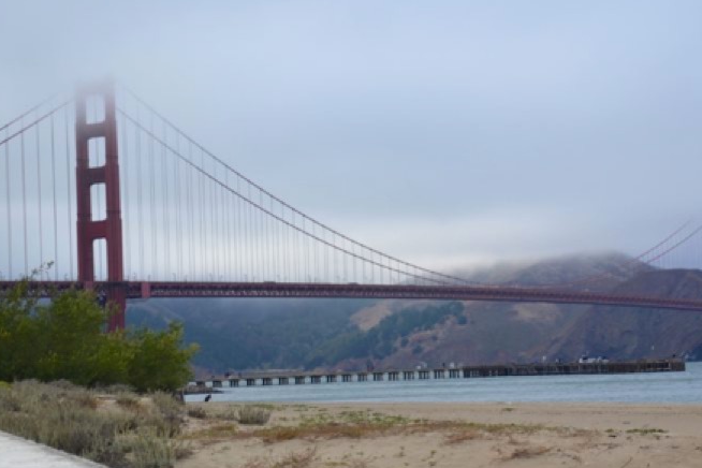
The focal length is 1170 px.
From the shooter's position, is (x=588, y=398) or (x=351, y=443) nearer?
(x=351, y=443)

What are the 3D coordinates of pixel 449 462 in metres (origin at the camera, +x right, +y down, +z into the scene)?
(1.21, 2.82, 14.34)

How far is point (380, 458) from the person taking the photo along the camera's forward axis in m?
15.3

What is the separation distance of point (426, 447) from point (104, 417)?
4.97 meters

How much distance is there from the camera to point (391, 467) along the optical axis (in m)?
14.4

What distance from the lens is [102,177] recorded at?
226ft

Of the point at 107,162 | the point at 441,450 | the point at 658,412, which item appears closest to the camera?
the point at 441,450

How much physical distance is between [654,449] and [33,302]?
77.5 ft

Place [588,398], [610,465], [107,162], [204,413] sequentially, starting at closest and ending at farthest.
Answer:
[610,465] < [204,413] < [588,398] < [107,162]

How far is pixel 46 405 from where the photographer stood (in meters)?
18.7

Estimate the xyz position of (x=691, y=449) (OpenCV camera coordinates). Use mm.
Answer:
(4191, 2646, 14187)

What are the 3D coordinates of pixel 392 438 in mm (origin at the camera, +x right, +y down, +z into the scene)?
(645, 3192, 18135)

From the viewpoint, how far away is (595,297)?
78.3 meters

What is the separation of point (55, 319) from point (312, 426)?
1361 cm

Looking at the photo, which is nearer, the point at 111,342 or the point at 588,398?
the point at 111,342

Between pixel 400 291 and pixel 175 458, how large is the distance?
57.0 metres

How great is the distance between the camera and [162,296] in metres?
61.8

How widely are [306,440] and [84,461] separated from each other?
494 inches

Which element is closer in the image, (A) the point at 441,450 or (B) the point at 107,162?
(A) the point at 441,450

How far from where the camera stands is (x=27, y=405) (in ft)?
58.3

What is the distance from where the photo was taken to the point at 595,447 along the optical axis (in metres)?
14.7

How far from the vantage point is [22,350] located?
31.4 meters

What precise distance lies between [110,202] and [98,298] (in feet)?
29.6
